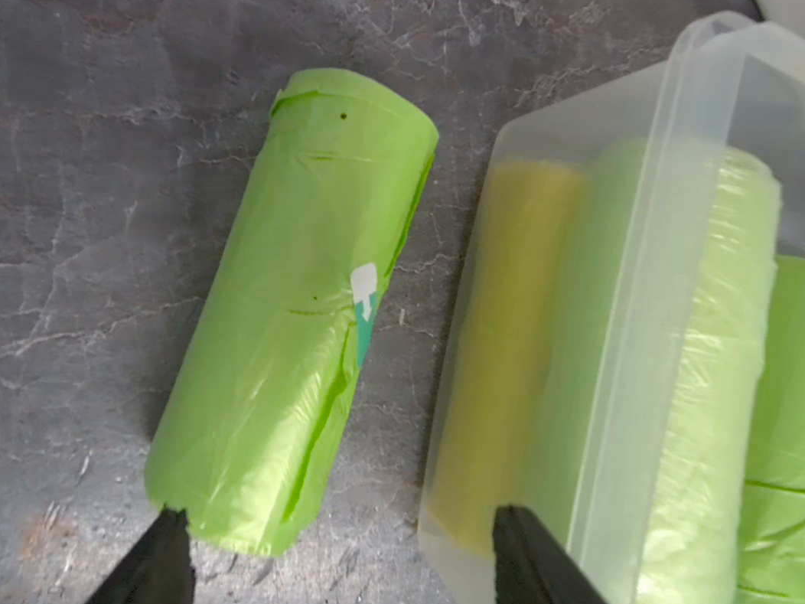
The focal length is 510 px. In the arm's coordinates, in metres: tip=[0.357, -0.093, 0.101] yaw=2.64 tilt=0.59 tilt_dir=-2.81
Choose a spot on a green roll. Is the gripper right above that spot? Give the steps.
Green roll: pixel (245, 446)
Spot straight below the gripper: (268, 453)
Error right in the picture ≈ -0.006 m
Error up in the picture ≈ 0.002 m
Picture right, in the arm's axes = (cos(yaw), sin(yaw)) = (cos(2.64), sin(2.64)) = (-0.877, 0.481)
Picture up, in the arm's axes = (-sin(yaw), cos(yaw)) = (-0.481, -0.877)
Move = error right × picture right + error up × picture up = -0.006 × (-0.877, 0.481) + 0.002 × (-0.481, -0.877) = (0.004, -0.005) m
Goal = tip + move = (0.357, -0.093) + (0.004, -0.005) = (0.361, -0.098) m
Distance to move = √(0.004² + (-0.005)²) = 0.006 m
Lined up (within 0.02 m)? 0.006 < 0.02, so yes
